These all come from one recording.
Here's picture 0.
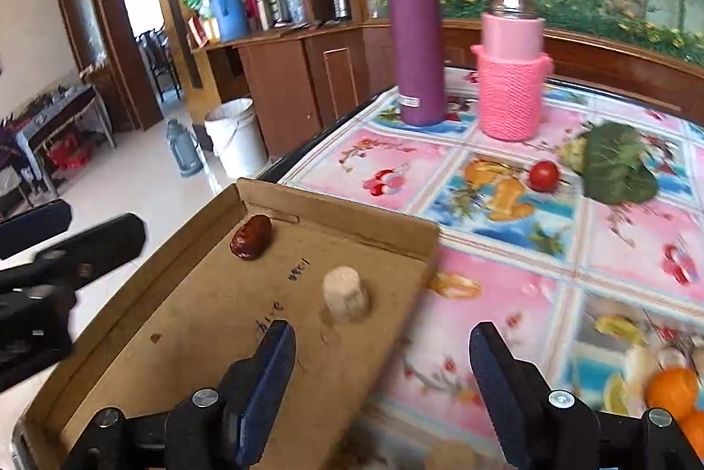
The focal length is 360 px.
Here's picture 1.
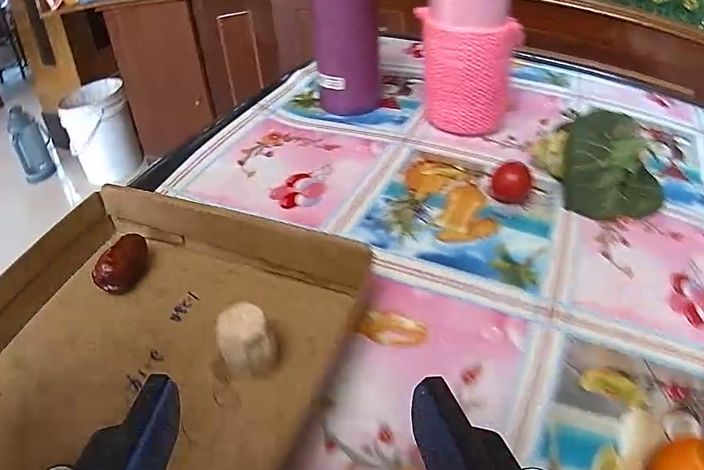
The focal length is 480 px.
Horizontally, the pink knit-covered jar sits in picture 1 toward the right.
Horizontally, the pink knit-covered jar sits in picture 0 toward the right.
